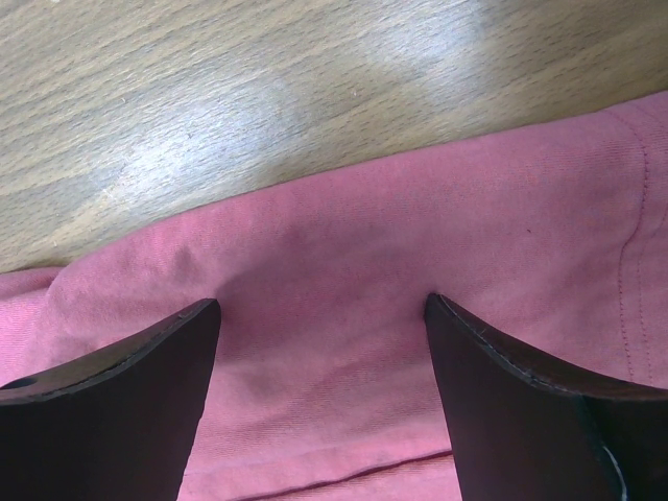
Of point (504, 377) and the flat cloth at (325, 356), the camera is closer to point (504, 377).
Of point (506, 137) and point (283, 376), the camera is closer to point (506, 137).
Judging by eye, point (648, 33) is 11.8 cm from the camera.
